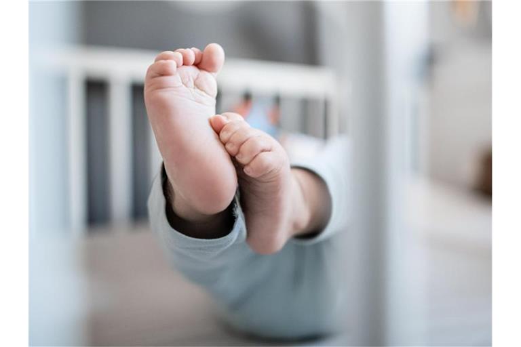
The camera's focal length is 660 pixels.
Prompt: How far does the light blue onesie lie from the point of view of this shot?
A: 22 inches
B: 3 inches
C: 5 inches
D: 11 inches
Response: A

Prompt: What's the range from the camera to the crib?
A: 41 inches
B: 90 inches
Response: A

Prompt: Quick one: depth of the white crib bar at (76, 150)?
A: 39 inches
B: 19 inches
Response: A

